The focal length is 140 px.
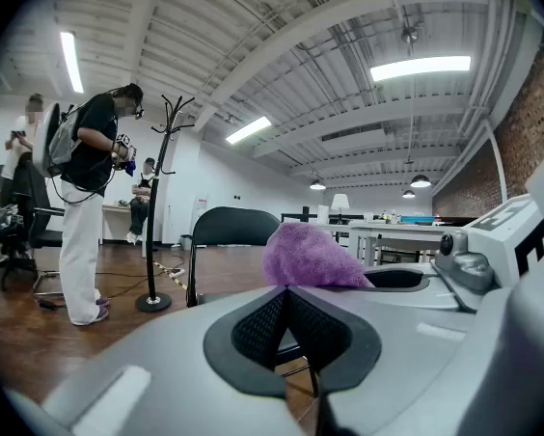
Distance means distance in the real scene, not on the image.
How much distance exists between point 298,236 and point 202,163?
3.794 m

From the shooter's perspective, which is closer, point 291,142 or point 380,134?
point 380,134

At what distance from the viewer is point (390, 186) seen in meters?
4.297

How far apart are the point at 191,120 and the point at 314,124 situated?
9.110ft

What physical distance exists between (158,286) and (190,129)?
320.1cm

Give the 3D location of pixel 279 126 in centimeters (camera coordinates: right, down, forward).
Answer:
(14.4, -214.8, 308.9)

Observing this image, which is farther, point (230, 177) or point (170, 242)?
point (230, 177)

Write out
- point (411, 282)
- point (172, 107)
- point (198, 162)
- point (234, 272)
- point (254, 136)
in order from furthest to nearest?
point (254, 136)
point (198, 162)
point (234, 272)
point (172, 107)
point (411, 282)

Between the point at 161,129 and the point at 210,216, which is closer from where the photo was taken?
the point at 210,216

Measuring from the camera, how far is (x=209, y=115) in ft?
7.629

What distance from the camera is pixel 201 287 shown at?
1.344 metres

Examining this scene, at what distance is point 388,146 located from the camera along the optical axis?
2.976 metres

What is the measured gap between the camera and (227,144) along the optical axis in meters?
3.634

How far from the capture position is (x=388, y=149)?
311.3 cm

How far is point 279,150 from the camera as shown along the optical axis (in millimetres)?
4207

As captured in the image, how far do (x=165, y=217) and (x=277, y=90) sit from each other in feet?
10.503

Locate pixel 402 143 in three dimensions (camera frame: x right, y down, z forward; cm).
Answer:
(332.9, -194.3, 265.6)

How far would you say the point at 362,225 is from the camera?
72.0 centimetres

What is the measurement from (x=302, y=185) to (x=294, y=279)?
5.805 meters

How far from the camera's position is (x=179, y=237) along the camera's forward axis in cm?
287.2

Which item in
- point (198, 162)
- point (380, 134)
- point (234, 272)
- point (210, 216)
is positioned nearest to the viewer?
point (210, 216)

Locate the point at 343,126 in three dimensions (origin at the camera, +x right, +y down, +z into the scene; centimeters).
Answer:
(135.6, -176.4, 232.3)

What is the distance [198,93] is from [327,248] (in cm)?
325.4
